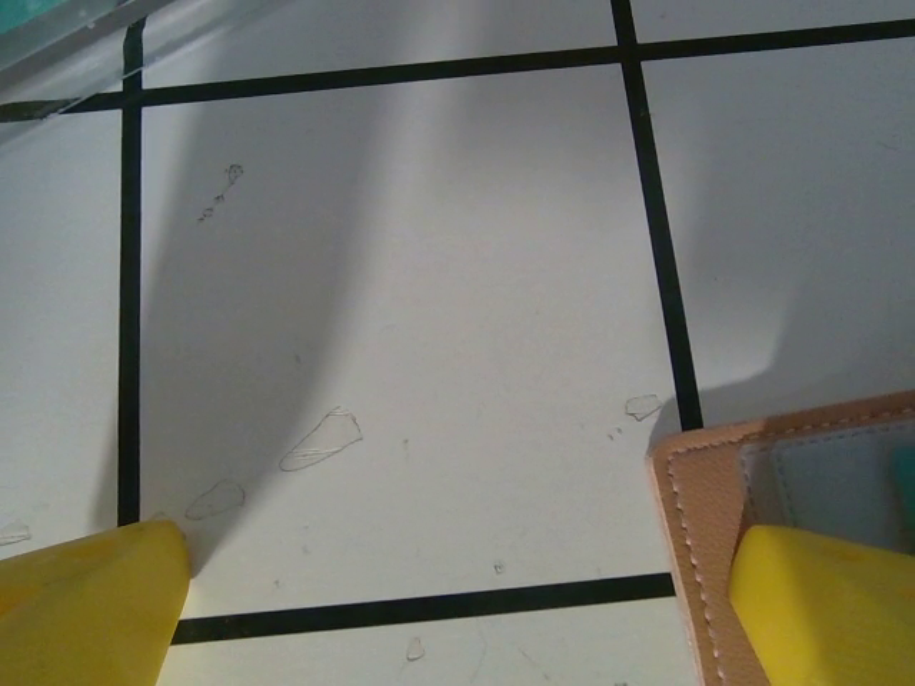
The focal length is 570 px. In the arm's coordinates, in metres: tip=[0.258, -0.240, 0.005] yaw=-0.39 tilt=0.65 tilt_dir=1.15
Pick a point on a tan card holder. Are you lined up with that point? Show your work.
Tan card holder: at (774, 470)
Spot straight below the gripper: (462, 549)
Gap right in the image ≈ 0.052 m
Gap up in the image ≈ 0.013 m
Image right, in the arm's axes = (cos(yaw), sin(yaw)) = (cos(-0.39), sin(-0.39)) = (0.925, -0.380)
Image up, in the arm's axes = (-sin(yaw), cos(yaw)) = (0.380, 0.925)
Move = gap right × image right + gap up × image up = 0.052 × (0.925, -0.380) + 0.013 × (0.380, 0.925) = (0.053, -0.008) m
Target = tip + move = (0.258, -0.240) + (0.053, -0.008) = (0.311, -0.248) m
Distance to move = √(0.053² + (-0.008)²) = 0.054 m
Lined up (within 0.02 m)? 0.054 ≥ 0.02, so no
